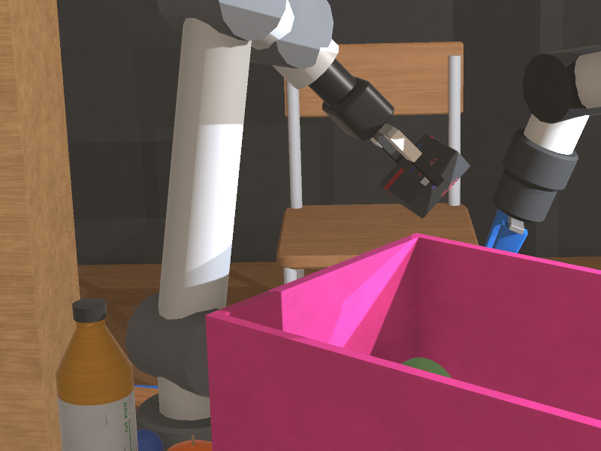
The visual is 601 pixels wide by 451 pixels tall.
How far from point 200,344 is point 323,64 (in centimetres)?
36.2

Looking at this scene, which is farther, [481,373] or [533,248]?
[533,248]

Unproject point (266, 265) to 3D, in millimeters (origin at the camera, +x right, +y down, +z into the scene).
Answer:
(-110, 129, 4330)

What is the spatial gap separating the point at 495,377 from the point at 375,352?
0.393 feet

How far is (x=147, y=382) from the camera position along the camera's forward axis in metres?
3.422

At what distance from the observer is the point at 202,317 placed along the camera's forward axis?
4.408 ft

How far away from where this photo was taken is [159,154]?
14.048 feet

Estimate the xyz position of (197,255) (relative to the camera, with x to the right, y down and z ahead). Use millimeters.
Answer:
(-102, 30, 1345)

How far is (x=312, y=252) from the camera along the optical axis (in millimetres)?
2903

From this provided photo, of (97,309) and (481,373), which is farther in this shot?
(481,373)

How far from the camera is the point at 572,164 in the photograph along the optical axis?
4.752ft

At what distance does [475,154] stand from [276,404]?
3.212 meters

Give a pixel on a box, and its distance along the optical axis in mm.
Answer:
(415, 182), 1586 mm

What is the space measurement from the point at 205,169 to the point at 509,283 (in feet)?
1.040

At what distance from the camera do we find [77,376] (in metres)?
1.199

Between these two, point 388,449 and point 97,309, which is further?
point 97,309

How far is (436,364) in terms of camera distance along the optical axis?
1293mm

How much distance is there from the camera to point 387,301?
1317mm
